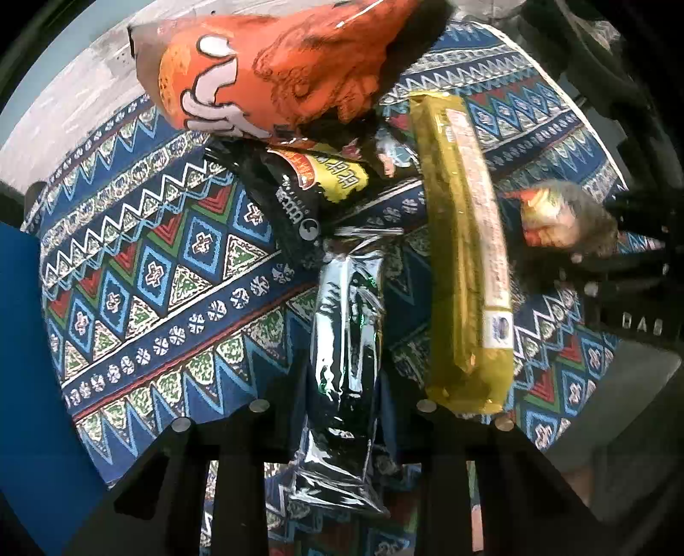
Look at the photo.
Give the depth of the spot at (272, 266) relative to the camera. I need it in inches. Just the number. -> 5.2
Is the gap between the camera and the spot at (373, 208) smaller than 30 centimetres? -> yes
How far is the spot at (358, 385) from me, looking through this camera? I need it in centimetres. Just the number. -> 8.7
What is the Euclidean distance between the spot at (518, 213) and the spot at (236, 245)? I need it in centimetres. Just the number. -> 18.5
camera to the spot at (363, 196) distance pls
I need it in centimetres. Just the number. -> 13.8
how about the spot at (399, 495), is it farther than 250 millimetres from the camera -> no
